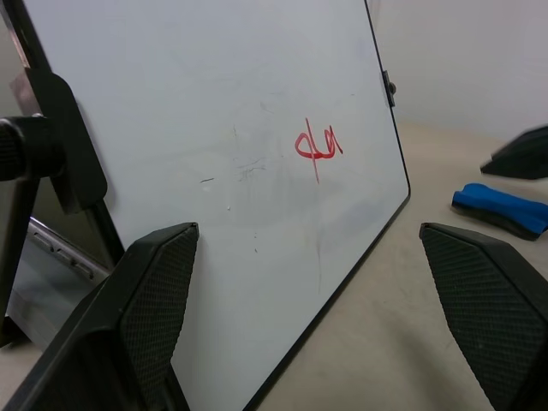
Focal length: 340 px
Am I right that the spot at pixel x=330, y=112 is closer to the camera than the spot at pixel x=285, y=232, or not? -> no
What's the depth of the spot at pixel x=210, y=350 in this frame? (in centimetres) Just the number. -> 10.8
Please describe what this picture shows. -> The picture shows the dark fingers of a gripper in front of a tilted whiteboard bearing a red handwritten mark, with a blue and black object resting on a beige surface to the right.
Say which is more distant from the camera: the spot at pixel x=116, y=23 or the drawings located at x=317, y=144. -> drawings located at x=317, y=144
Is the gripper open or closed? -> The gripper is open.
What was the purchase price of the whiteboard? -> The price of the whiteboard cannot be determined from the photo.
